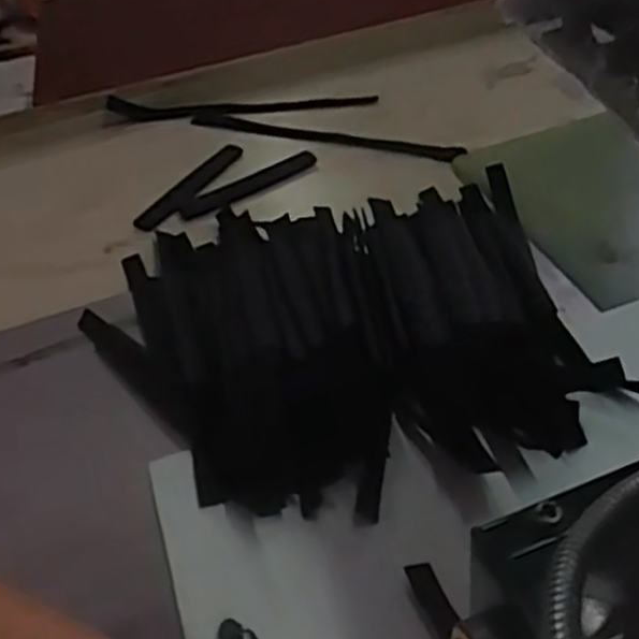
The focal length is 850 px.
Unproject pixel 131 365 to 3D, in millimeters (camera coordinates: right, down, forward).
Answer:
(-108, 26, 502)

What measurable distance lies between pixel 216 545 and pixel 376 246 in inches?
9.06

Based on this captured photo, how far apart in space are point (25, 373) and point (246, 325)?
135 mm

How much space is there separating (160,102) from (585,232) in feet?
1.26

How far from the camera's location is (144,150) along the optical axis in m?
0.70

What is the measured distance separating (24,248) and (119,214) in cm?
7.1

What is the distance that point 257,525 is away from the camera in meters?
0.41

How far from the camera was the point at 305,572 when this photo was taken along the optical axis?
1.282 feet

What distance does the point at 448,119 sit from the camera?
0.75 metres

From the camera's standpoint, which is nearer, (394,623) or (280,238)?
(394,623)

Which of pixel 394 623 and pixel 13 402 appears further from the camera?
pixel 13 402

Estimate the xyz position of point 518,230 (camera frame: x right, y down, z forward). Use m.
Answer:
(0.132, -0.059, 0.559)

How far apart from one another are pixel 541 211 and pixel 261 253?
190 millimetres

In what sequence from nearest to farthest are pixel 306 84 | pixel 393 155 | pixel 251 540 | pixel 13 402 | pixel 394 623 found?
1. pixel 394 623
2. pixel 251 540
3. pixel 13 402
4. pixel 393 155
5. pixel 306 84

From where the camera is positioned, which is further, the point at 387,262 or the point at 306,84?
the point at 306,84

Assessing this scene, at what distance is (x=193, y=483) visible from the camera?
43.1 cm

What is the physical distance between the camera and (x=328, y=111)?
729 millimetres

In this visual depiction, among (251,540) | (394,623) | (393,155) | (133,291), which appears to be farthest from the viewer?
(393,155)

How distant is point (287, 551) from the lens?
0.40 metres

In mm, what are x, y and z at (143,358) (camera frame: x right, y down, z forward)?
(-102, 22, 505)

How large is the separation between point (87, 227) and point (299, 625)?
1.203ft

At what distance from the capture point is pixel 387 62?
781 millimetres

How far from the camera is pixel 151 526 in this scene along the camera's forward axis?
421 millimetres
